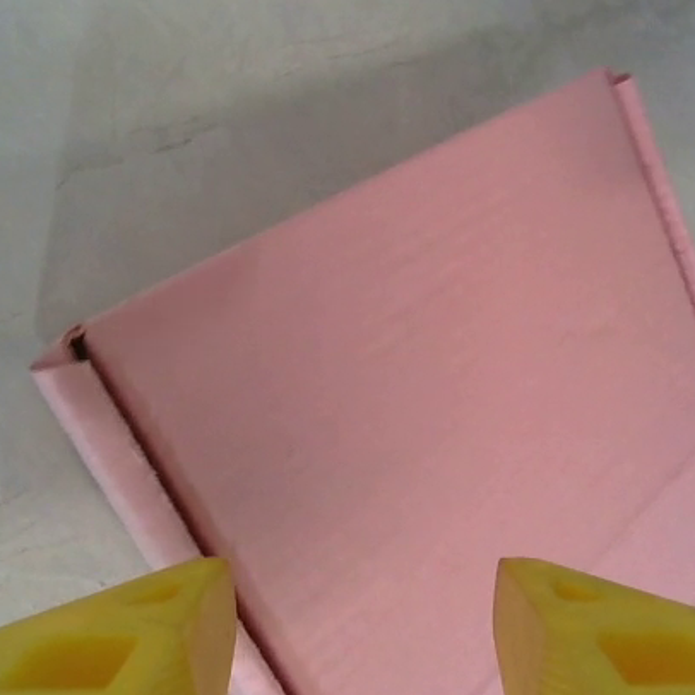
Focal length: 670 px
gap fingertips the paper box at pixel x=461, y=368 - 5.3 centimeters.
